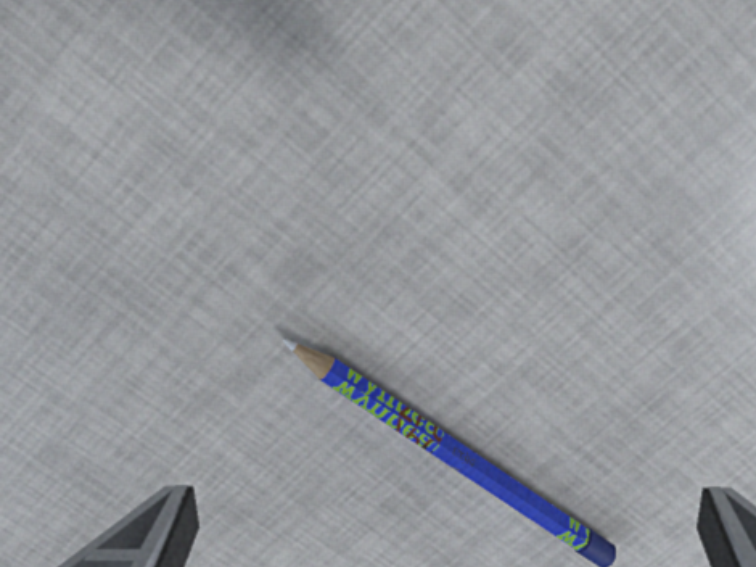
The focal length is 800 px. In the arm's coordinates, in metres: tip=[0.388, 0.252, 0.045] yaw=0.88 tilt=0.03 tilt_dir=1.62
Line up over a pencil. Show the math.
Pencil: pixel (456, 455)
Where the gripper would land: (441, 241)
Gap right in the image ≈ 0.004 m
Gap up in the image ≈ -0.058 m
Image right, in the arm's axes = (cos(yaw), sin(yaw)) = (cos(0.88), sin(0.88)) = (0.637, 0.771)
Image up, in the arm's axes = (-sin(yaw), cos(yaw)) = (-0.771, 0.637)
Move = gap right × image right + gap up × image up = 0.004 × (0.637, 0.771) + (-0.058) × (-0.771, 0.637) = (0.047, -0.034) m
New position = tip + move = (0.388, 0.252) + (0.047, -0.034) = (0.435, 0.218) m
Distance to move = √(0.047² + (-0.034)²) = 0.058 m
Lined up to begin with (within 0.02 m)? 0.058 ≥ 0.02, so no
